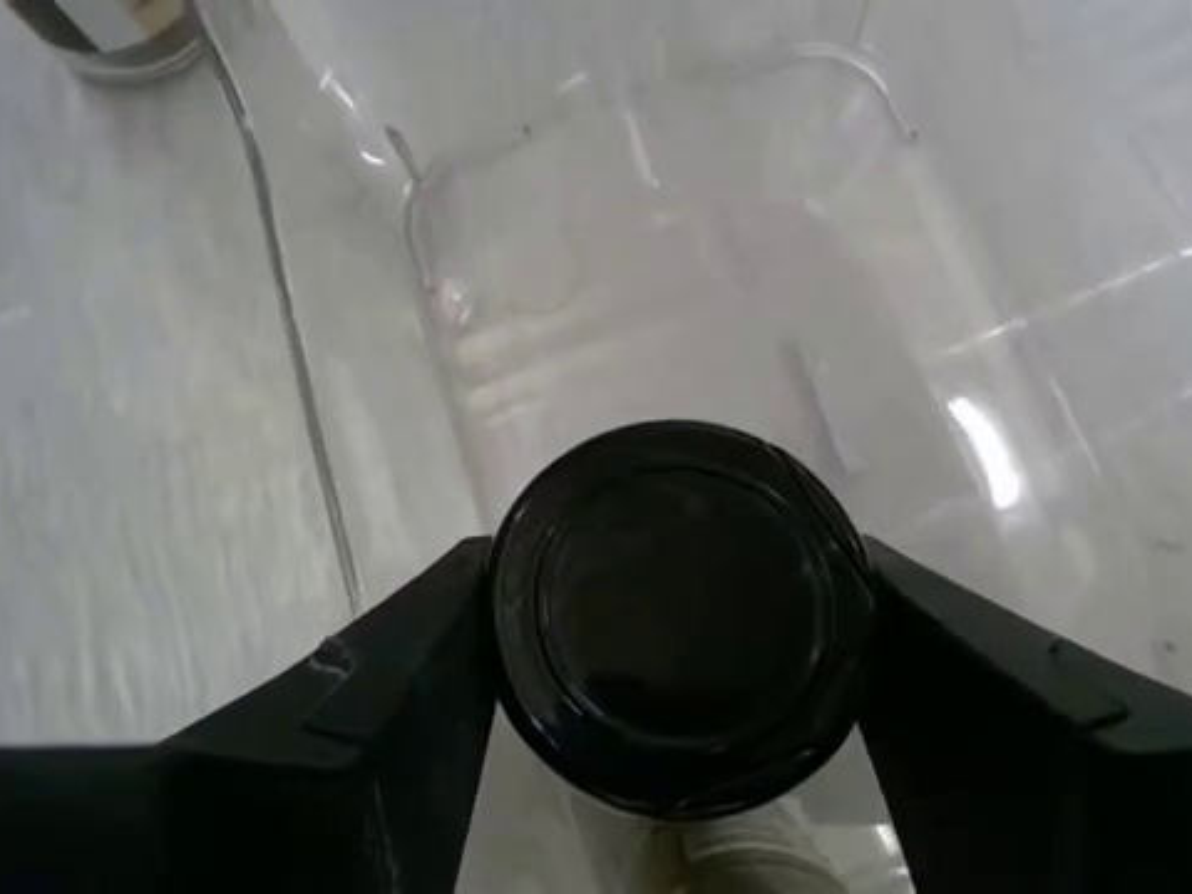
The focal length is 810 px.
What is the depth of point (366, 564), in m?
0.205
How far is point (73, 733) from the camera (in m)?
0.198
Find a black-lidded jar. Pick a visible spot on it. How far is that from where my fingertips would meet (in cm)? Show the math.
Where the fingertips would meet: pixel (685, 583), depth ≈ 10.9 cm
Black-lidded jar: pixel (679, 612), depth ≈ 9.0 cm
Forward = object depth - fingertip depth = 9.0 - 10.9 = -1.9 cm
Right of the fingertips ≈ -0.3 cm
Down from the fingertips ≈ 0.0 cm
Total distance = sqrt(forward^2 + right^2 + down^2) = sqrt((-1.9)^2 + (-0.3)^2 + 0.0^2) = 1.9 cm
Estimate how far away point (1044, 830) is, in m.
0.063
